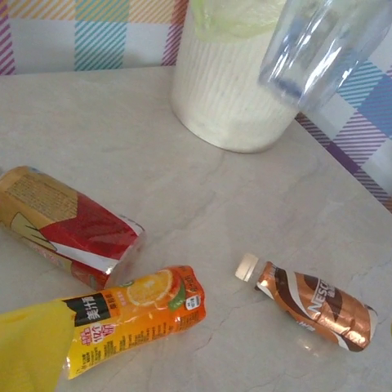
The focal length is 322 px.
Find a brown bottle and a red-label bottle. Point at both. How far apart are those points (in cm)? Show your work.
Brown bottle: pixel (315, 306), depth ≈ 34.8 cm
Red-label bottle: pixel (63, 224), depth ≈ 28.6 cm
Offset in the image plane ≈ 26.0 cm
Depth offset = 34.8 - 28.6 = 6.2 cm
Total distance = sqrt(offset in the image plane^2 + depth offset^2) = sqrt(26.0^2 + 6.2^2) = 26.7 cm
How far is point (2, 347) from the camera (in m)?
0.07
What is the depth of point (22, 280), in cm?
30.2
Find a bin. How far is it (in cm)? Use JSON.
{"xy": [234, 91], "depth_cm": 45.4}
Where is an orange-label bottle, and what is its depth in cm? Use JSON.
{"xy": [132, 313], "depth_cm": 26.4}
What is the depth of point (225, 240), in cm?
42.1
